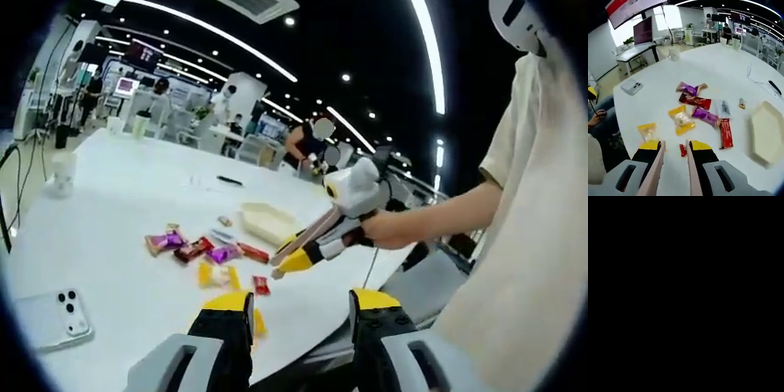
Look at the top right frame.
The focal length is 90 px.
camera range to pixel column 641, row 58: 228.0 cm
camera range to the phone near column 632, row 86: 33.7 cm
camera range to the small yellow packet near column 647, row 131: 19.4 cm
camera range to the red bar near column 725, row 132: 18.4 cm
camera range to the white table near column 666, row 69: 42.5 cm
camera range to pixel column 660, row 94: 30.4 cm
